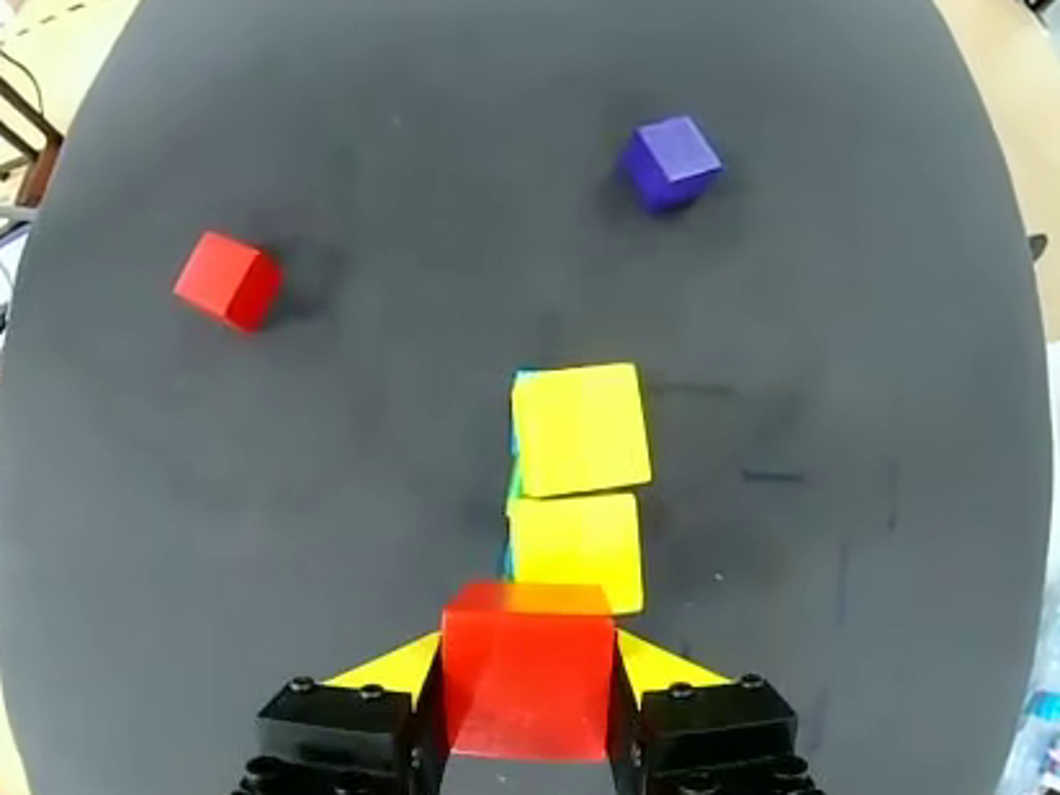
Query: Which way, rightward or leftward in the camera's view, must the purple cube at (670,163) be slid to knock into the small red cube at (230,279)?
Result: leftward
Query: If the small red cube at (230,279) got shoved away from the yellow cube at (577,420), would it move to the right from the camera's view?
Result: no
